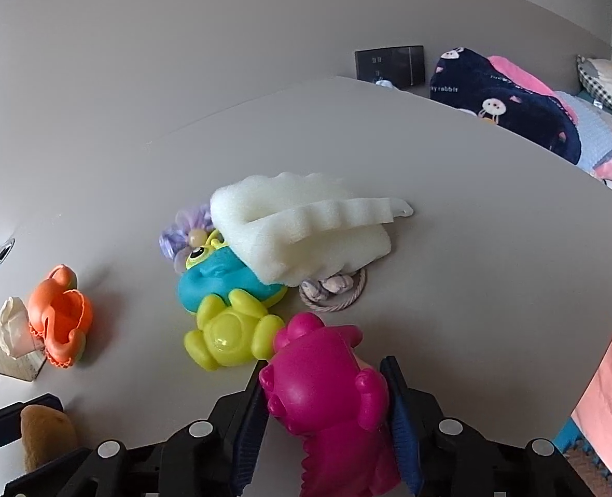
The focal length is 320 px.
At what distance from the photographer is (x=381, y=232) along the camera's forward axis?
160 millimetres

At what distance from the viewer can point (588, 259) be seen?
14.4 cm

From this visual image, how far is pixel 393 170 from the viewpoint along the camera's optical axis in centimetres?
23.3

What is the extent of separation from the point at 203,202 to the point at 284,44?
33.1cm

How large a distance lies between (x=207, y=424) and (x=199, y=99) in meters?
0.439

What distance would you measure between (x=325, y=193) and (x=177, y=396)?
0.382ft

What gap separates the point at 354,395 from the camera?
8.5cm

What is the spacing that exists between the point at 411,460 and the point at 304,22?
53.4cm

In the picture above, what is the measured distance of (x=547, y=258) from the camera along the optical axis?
0.151 meters

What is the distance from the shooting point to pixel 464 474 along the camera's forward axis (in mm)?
50

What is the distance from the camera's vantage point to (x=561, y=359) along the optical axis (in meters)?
0.107

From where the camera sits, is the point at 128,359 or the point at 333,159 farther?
the point at 333,159

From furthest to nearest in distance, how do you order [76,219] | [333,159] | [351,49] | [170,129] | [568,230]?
[351,49], [170,129], [76,219], [333,159], [568,230]

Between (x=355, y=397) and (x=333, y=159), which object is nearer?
(x=355, y=397)

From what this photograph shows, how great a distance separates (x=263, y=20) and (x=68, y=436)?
0.507m

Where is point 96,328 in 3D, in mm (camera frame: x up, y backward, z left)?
(-46, -166, 134)

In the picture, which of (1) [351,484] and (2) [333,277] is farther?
(2) [333,277]

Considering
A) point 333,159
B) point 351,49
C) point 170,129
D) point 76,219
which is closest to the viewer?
point 333,159

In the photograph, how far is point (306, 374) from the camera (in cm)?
8.8

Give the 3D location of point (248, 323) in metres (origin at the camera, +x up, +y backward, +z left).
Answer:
(-0.031, -0.130, 0.024)

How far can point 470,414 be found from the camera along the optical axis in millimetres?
102

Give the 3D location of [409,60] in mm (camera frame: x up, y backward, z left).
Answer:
(380, -530, -195)

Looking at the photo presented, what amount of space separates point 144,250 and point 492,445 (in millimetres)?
232
